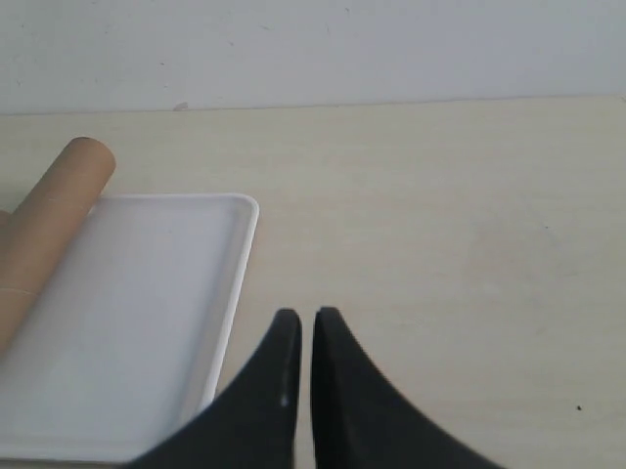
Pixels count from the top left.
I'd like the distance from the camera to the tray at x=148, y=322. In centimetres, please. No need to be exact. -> 36
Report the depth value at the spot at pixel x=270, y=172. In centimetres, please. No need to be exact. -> 54
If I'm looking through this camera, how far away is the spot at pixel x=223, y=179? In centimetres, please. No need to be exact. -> 53
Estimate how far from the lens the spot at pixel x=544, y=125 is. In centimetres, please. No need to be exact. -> 59
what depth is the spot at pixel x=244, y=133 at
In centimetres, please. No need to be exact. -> 62
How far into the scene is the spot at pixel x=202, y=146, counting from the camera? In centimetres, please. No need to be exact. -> 60
